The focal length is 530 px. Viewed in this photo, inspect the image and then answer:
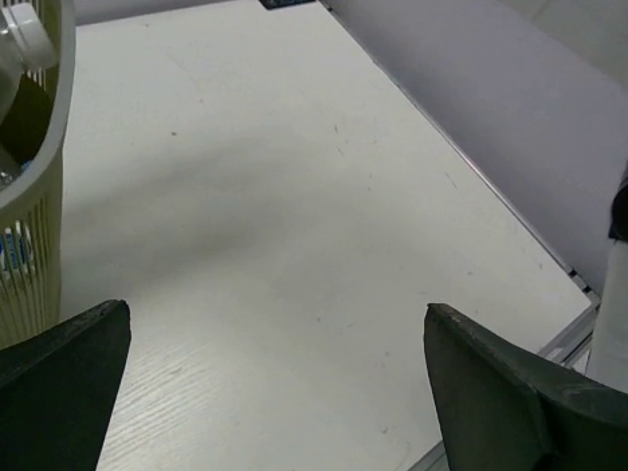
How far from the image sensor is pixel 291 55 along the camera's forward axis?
82.5cm

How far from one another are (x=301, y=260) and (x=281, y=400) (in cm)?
17.0

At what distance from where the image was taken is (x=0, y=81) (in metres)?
0.314

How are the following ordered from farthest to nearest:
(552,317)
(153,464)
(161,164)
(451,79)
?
(451,79) > (552,317) > (161,164) > (153,464)

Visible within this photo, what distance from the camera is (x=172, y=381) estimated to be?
501 millimetres

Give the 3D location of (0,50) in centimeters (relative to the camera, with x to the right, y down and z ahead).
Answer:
(-18.7, -11.1, 30.9)

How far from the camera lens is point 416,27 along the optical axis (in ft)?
2.854

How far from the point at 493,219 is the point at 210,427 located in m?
0.501

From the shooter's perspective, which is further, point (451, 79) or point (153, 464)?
point (451, 79)

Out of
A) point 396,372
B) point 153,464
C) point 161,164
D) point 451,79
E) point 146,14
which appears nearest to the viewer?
point 153,464

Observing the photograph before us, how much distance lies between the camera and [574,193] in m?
0.772

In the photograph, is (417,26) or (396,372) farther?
(417,26)

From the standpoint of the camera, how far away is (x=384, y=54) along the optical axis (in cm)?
93.7

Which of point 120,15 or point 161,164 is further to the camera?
point 120,15

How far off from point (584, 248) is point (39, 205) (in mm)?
752

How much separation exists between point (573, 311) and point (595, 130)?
0.247 metres

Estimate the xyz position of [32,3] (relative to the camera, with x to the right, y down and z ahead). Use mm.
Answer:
(-179, -148, 330)

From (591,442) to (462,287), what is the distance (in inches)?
25.32

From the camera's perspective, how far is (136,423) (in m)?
0.471

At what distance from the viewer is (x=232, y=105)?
727mm

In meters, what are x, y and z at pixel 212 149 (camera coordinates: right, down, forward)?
(-0.130, -0.109, 0.674)

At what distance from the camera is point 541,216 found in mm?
820

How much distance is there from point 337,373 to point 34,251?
1.174ft
